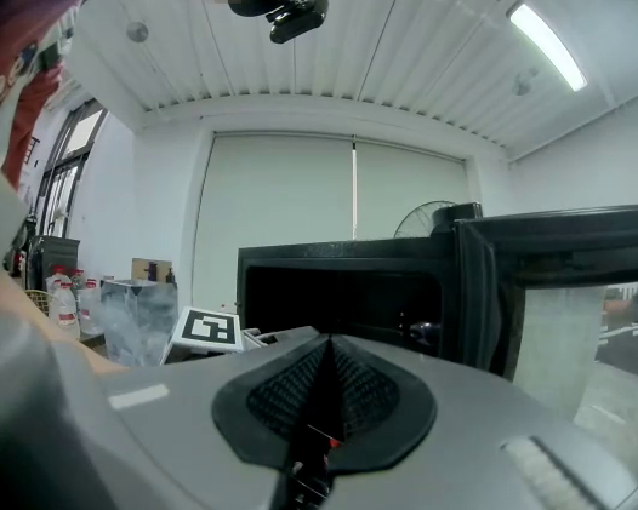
Query: Find the depth of point 249,198.
Result: 186 cm
Query: Camera distance of point 266,91?
Result: 160 cm
Query: What's the distance from my viewpoint to point 486,148?
Result: 180 cm
Query: Estimate the true distance between point 486,148 and point 249,198.
Result: 333 cm
Query: In this photo, does point 406,119 lie less than 82 cm from the point the shot was taken from? Return a boolean.
Result: false
Query: How far off is point 266,91 from point 406,119?
Result: 167 cm
